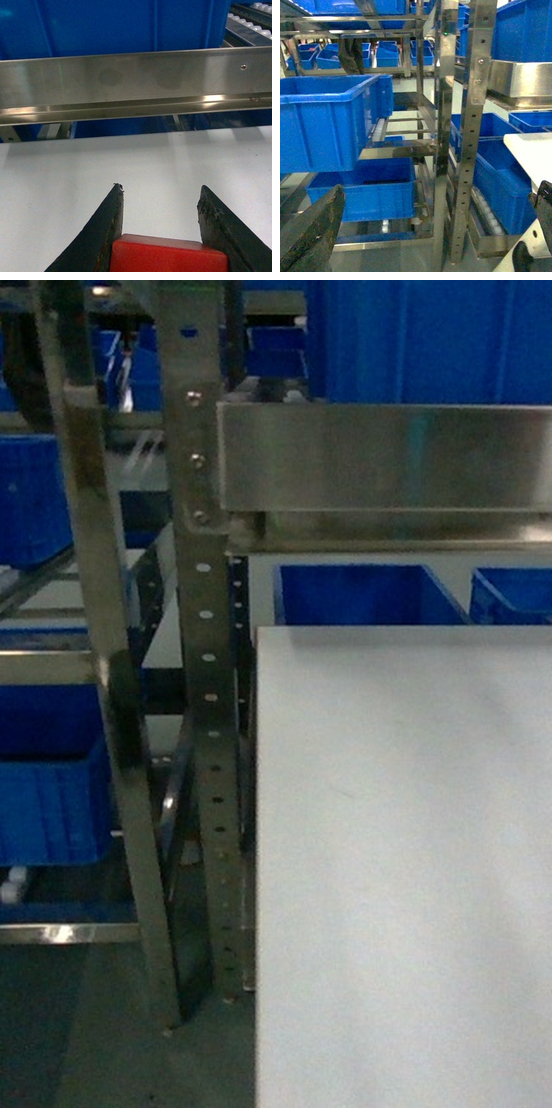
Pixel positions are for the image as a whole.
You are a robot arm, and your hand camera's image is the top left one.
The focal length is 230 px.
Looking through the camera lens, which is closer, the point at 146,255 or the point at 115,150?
the point at 146,255

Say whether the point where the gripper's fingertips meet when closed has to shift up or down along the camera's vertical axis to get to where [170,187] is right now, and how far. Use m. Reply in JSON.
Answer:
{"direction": "down", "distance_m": 0.058}

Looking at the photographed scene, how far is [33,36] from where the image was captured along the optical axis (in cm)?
28.2

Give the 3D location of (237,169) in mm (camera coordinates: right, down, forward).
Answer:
(174, 57, 385)

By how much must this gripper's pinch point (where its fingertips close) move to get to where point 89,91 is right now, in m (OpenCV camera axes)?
(-0.075, -0.088, 0.220)

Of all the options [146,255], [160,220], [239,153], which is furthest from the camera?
[239,153]

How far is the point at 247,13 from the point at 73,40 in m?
0.67

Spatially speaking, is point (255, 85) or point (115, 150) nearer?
point (255, 85)

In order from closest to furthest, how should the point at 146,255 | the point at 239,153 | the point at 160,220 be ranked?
the point at 146,255
the point at 160,220
the point at 239,153

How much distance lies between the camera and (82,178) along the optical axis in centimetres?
38.3

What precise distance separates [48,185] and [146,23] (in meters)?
0.29

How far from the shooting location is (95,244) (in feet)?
0.21

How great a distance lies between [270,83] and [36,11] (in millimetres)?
322

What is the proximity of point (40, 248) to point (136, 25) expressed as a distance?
319mm

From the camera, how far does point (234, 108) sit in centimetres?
35.5

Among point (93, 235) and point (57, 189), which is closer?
point (93, 235)

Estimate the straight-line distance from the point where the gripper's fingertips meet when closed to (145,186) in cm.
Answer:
27.3

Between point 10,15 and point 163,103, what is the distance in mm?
225

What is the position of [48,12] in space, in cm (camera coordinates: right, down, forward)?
(-10.0, -14.2, 26.3)

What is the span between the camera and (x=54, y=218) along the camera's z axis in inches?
13.25

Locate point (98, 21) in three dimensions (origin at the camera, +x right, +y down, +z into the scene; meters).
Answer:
(-0.045, -0.136, 0.273)

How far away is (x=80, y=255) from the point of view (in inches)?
2.42

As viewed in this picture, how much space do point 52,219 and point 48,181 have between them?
7.1 cm

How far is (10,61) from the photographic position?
11.02 inches

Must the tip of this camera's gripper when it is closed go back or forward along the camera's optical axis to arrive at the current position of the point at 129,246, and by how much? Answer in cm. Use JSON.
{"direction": "back", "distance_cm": 3.1}

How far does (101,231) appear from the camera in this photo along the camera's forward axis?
6.9 centimetres

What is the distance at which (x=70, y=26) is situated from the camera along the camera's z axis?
0.902 ft
